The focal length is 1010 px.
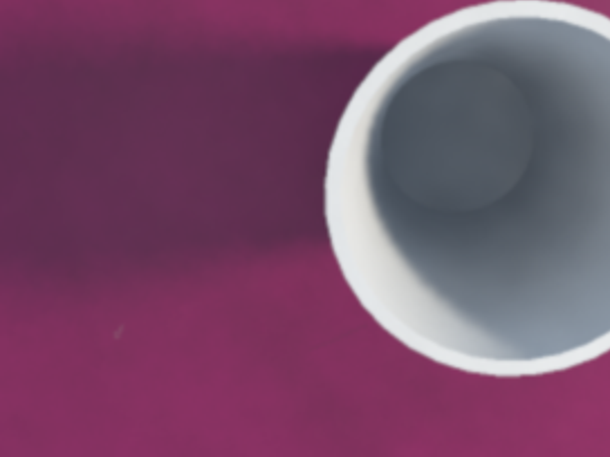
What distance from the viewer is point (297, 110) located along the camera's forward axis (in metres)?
0.307

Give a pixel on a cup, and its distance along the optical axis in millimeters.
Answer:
(519,187), 300 millimeters

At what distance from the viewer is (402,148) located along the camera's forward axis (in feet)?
0.997

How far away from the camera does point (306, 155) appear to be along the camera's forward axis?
309 mm

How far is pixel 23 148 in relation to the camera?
31.3cm

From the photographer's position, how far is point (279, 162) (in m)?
0.310
